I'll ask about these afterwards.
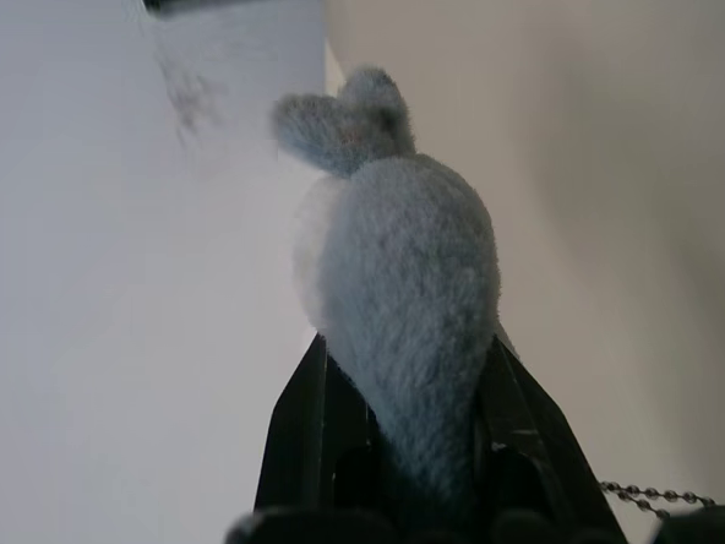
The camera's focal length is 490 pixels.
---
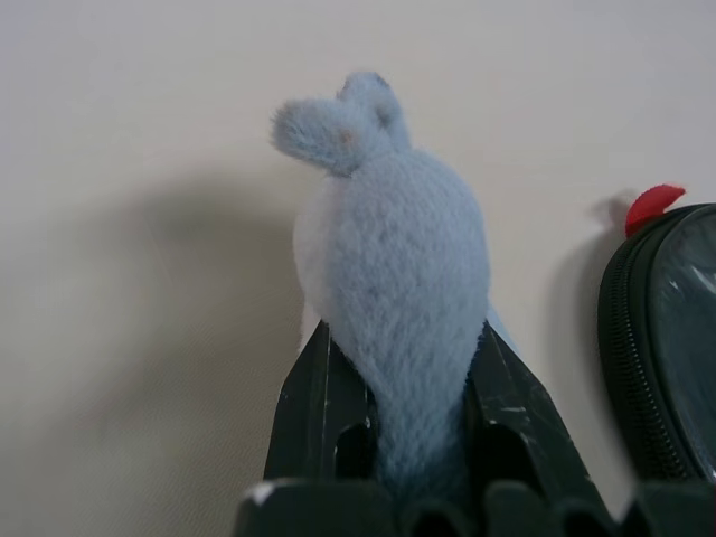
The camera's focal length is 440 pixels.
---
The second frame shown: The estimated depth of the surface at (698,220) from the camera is 17.5 centimeters.
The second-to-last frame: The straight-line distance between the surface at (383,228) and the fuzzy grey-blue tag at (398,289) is 0.8 centimeters.
